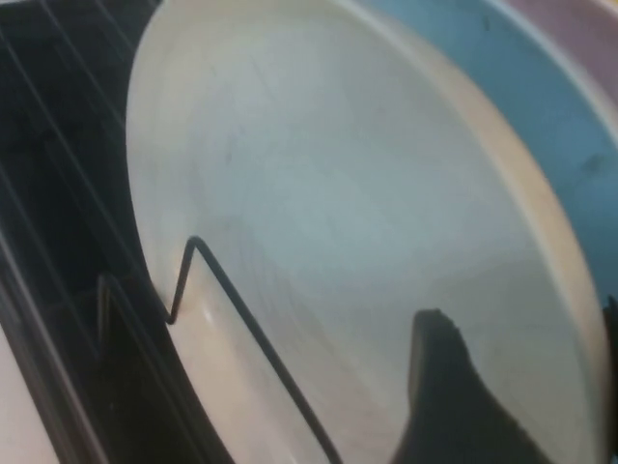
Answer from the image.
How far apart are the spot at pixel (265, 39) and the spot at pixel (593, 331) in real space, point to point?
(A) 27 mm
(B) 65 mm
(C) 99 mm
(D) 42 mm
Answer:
C
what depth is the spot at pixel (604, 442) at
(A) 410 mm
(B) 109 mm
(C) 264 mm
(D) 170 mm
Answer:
B
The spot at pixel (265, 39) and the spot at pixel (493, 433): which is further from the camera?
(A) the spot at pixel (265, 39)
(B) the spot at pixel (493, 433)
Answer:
A
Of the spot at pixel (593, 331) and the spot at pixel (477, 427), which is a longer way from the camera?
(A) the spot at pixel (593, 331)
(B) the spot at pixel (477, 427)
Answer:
A
